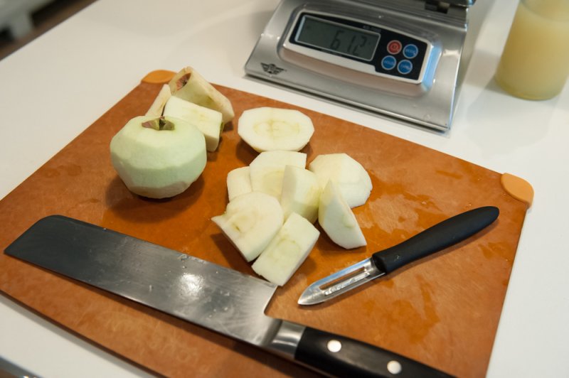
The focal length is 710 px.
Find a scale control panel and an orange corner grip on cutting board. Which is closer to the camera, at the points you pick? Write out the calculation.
Scale control panel: pixel (359, 47), depth ~ 62.1 cm
Orange corner grip on cutting board: pixel (518, 188), depth ~ 54.0 cm
Comparison: 54.0 < 62.1
Answer: orange corner grip on cutting board
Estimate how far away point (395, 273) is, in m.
0.487
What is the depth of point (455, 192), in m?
0.541
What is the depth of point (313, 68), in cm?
63.1
